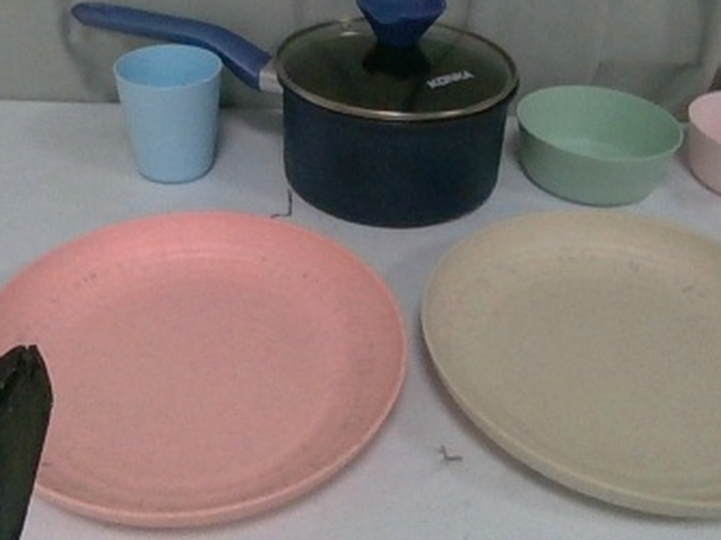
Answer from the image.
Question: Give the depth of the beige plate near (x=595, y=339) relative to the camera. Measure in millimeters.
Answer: 480 mm.

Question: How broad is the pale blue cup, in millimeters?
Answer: 64 mm.

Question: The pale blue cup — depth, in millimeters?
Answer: 635 mm.

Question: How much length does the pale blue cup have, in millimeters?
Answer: 100 mm.

